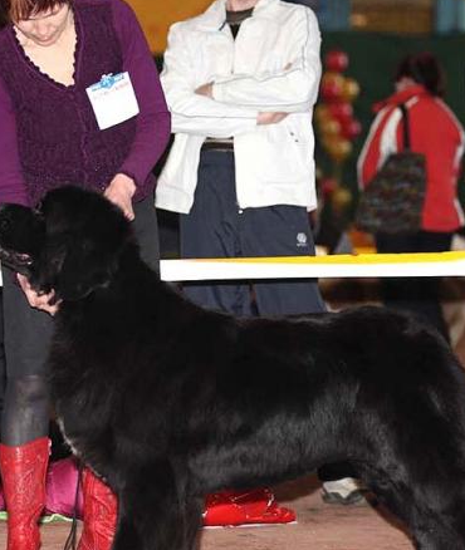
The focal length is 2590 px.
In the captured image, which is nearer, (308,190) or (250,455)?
(250,455)

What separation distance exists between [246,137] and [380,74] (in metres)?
22.4

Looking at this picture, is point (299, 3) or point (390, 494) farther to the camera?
point (299, 3)

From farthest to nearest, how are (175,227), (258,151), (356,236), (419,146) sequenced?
1. (356,236)
2. (419,146)
3. (175,227)
4. (258,151)

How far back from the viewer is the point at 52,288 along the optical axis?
22.6ft

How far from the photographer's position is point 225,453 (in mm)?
7158

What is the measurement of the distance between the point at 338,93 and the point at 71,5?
73.1 feet

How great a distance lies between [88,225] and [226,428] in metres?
0.74

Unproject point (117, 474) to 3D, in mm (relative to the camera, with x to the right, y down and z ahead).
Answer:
(-314, 544, 7065)

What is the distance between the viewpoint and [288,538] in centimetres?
888

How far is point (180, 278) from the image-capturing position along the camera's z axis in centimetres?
887

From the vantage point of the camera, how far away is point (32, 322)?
7.37 meters

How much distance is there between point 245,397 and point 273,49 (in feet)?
9.38

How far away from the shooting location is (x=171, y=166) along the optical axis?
969 centimetres

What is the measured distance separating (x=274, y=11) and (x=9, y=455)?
9.28 ft

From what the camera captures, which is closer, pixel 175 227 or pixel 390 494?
pixel 390 494

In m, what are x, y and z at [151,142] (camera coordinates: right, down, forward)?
(-0.23, -0.38, 7.42)

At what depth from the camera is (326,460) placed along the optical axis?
7.37 meters

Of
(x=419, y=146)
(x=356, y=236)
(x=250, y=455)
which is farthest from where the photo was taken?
(x=356, y=236)

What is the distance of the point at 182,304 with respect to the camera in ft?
23.6

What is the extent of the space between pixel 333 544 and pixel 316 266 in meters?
0.96

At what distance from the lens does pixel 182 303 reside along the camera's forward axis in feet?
23.7

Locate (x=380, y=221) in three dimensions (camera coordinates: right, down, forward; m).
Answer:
(0.85, -0.31, 14.99)
